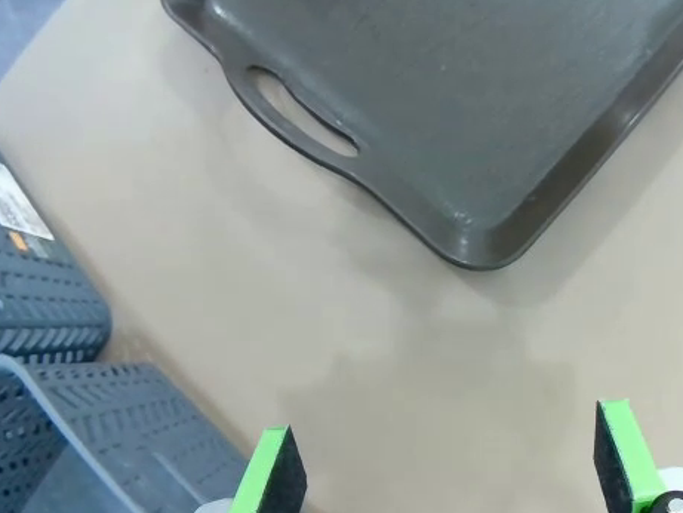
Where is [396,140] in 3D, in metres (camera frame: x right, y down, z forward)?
(0.031, -0.066, 0.301)

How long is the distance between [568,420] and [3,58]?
1963 mm

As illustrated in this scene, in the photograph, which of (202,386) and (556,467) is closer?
(556,467)

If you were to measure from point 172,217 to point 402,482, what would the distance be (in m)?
0.210

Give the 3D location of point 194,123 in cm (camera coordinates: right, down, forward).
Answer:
(-9.4, -8.4, 32.7)

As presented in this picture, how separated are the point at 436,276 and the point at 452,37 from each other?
0.471 ft

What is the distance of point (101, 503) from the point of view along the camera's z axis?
31.1 centimetres

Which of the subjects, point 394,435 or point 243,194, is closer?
point 394,435

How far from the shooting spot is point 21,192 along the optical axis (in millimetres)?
336

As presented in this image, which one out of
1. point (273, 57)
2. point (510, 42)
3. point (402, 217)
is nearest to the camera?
point (402, 217)

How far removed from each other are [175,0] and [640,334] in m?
0.352

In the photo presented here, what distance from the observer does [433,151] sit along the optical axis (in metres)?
0.297

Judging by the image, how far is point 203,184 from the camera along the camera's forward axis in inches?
12.70

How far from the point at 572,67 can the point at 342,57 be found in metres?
0.138

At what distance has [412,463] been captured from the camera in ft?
0.942

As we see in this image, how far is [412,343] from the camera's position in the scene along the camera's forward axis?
29.3 centimetres

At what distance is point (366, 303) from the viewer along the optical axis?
299 millimetres

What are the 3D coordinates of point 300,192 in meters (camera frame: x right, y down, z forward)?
(-0.024, -0.037, 0.311)

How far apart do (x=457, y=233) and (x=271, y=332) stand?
119mm

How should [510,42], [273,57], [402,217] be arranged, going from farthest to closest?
[273,57], [510,42], [402,217]

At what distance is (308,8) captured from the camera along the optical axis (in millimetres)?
318

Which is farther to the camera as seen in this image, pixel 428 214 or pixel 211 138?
pixel 211 138

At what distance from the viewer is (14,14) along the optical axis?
153.8 cm
